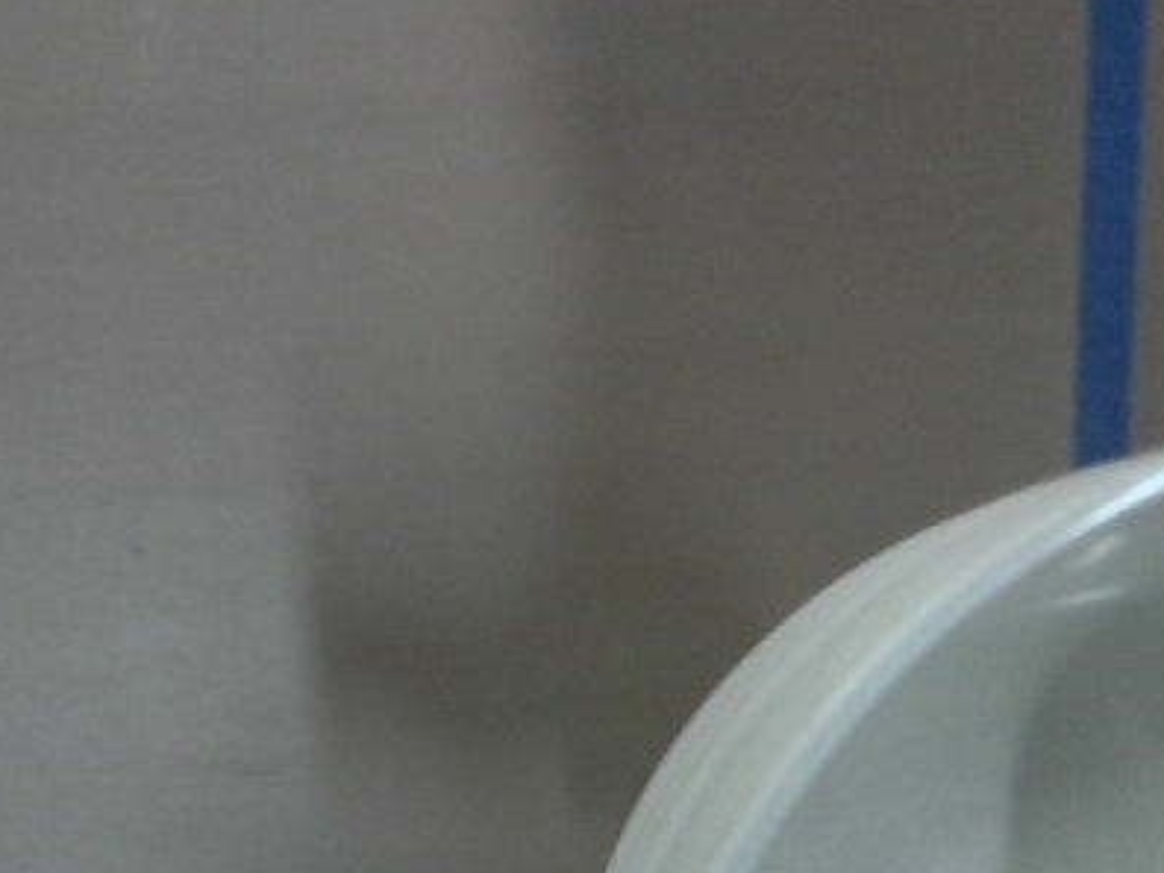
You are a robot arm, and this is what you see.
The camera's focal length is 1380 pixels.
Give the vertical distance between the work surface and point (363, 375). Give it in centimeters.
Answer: It's 0.0 cm up.
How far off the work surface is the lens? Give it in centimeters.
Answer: It's 24.7 cm up.
